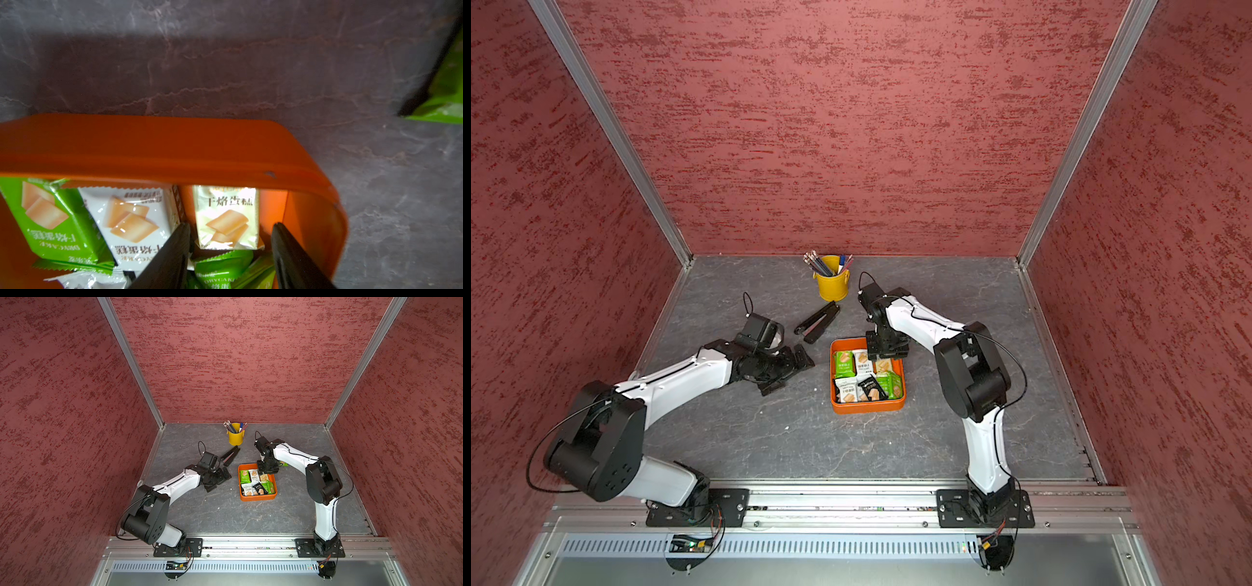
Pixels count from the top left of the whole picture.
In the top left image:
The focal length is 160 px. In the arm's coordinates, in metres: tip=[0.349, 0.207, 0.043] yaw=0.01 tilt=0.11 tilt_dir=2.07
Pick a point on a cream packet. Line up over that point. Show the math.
Cream packet: pixel (227, 217)
Going straight down, the gripper lands at: (230, 214)
Gap right in the image ~ -0.002 m
Gap up in the image ~ -0.002 m
Image right, in the arm's axes = (cos(yaw), sin(yaw)) = (cos(0.01), sin(0.01)) = (1.000, 0.010)
Image up, in the arm's axes = (-sin(yaw), cos(yaw)) = (-0.010, 1.000)
Move = gap right * image right + gap up * image up = -0.002 * (1.000, 0.010) + (-0.002) * (-0.010, 1.000) = (-0.002, -0.002) m
Target = tip + move = (0.349, 0.207) + (-0.002, -0.002) = (0.347, 0.205) m
Length of the move = sqrt((-0.002)**2 + (-0.002)**2) = 0.003 m
Lined up to begin with (within 0.02 m)? 0.003 < 0.02, so yes
